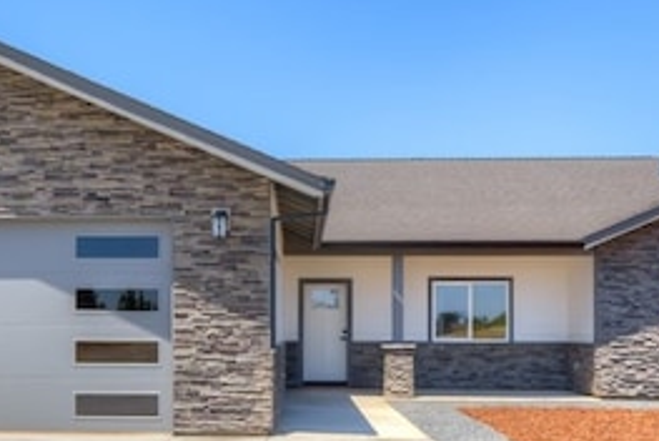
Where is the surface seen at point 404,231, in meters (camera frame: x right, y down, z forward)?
(1.54, 0.30, 15.80)

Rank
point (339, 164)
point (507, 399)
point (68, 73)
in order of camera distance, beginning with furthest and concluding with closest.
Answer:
1. point (339, 164)
2. point (507, 399)
3. point (68, 73)

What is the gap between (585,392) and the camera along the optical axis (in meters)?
15.1

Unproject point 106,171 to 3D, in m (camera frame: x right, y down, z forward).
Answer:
(-2.99, -0.64, 9.57)

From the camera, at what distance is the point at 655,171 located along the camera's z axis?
20.5 metres

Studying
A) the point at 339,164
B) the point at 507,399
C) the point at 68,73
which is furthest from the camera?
the point at 339,164

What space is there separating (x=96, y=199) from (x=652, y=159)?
17.1m

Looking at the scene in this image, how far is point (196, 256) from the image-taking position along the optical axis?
9492mm

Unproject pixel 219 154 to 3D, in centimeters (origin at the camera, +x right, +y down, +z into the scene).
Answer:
(-146, -83, 951)

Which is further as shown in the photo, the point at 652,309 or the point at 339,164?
the point at 339,164

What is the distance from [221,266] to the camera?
9.49 m

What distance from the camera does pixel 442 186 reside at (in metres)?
18.9

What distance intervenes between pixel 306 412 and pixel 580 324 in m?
6.87

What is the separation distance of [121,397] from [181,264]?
6.48 ft

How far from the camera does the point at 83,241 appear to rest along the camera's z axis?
958 centimetres

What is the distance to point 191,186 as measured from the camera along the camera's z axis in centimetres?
964

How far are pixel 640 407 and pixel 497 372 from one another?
3.27 meters

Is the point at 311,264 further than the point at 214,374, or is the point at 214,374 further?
the point at 311,264

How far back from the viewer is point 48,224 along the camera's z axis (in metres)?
9.53

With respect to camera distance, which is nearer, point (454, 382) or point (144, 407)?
point (144, 407)

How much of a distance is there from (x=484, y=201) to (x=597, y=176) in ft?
13.1

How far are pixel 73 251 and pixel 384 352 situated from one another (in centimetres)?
720

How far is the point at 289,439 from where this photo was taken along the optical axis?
357 inches
